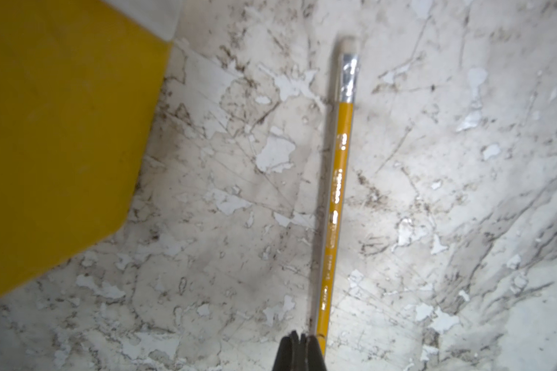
**Which way should the end effector shift to line up with the gold pencil located at <349, 64>, left or right? Format: JSON**
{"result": "right"}

**How far is the gold pencil located at <349, 64> beyond where the jaws currently end, along the gripper axis? In centimeters, please. A rough figure will do. Format: JSON**
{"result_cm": 4}

